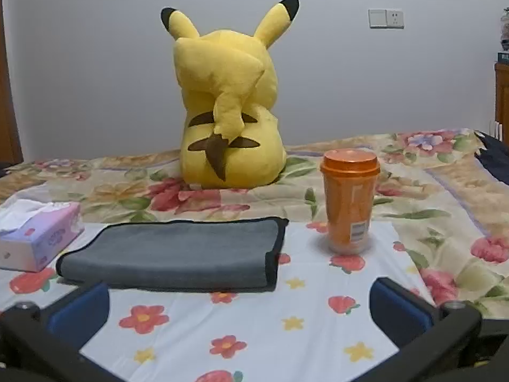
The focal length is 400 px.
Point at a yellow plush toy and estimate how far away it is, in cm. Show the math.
Pixel: (232, 145)
Edges: (232, 31), (246, 187)
Apparent span = sqrt((246 - 232)**2 + (187 - 31)**2) = 157 px
Real span ~ 35.9 cm
Depth = focal length * real span / apparent span = 400 * 35.9 / 157 = 91.5 cm
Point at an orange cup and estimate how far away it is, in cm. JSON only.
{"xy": [350, 172], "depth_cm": 49.4}
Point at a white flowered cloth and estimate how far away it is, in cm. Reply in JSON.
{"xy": [309, 333], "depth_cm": 38.6}
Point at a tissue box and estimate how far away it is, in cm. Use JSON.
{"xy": [27, 249], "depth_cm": 51.9}
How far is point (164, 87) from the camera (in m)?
1.852
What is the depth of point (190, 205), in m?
0.800
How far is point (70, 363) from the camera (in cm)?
6.4
